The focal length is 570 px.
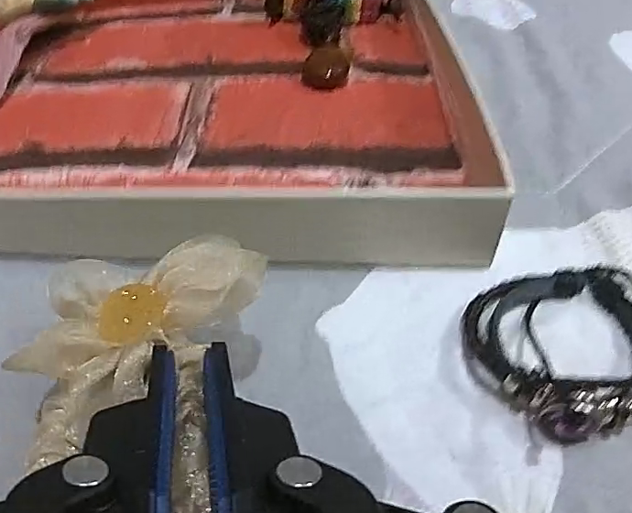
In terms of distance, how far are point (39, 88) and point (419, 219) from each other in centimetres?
22.6

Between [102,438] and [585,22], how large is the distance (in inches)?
15.25

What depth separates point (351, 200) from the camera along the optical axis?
0.565ft

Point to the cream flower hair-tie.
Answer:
(132, 319)

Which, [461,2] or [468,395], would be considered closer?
[468,395]

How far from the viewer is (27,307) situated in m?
0.18

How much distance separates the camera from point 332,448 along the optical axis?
0.498 feet

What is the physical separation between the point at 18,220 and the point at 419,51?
0.750ft

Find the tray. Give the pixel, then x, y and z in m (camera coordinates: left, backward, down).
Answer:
(136, 213), at (0.058, -0.176, -0.014)

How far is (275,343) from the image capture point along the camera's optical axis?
0.574 ft

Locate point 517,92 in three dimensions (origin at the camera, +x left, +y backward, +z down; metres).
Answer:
(-0.107, -0.272, -0.081)

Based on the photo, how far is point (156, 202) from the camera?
172mm

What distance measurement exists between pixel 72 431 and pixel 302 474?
6.5cm

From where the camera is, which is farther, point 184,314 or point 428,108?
point 428,108

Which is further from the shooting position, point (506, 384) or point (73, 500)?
point (506, 384)

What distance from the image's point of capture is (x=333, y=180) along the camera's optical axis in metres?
0.23

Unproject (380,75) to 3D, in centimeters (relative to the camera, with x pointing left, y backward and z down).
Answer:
(-3.6, -28.3, -9.2)

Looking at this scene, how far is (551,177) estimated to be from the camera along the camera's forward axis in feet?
0.75

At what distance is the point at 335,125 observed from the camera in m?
0.25
